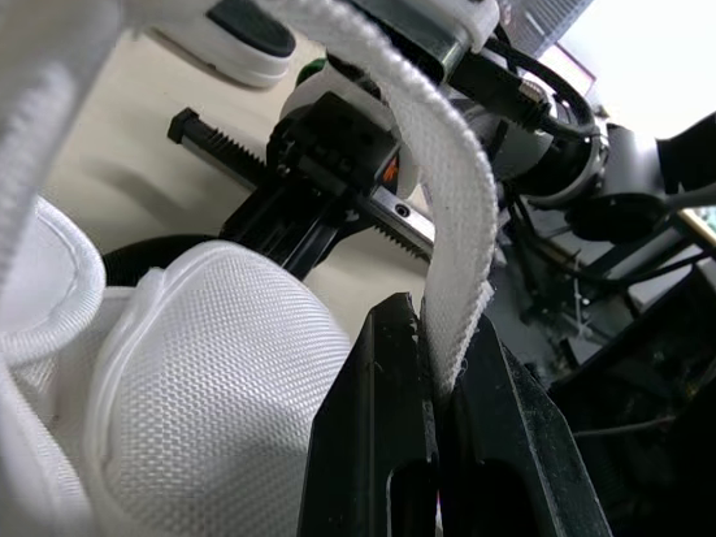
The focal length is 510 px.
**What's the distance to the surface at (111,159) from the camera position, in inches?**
8.5

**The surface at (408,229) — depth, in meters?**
0.201

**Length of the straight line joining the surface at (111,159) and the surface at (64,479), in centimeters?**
16.8

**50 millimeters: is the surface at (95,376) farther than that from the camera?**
Yes

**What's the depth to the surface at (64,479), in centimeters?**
7.9

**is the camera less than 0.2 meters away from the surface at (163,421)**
Yes

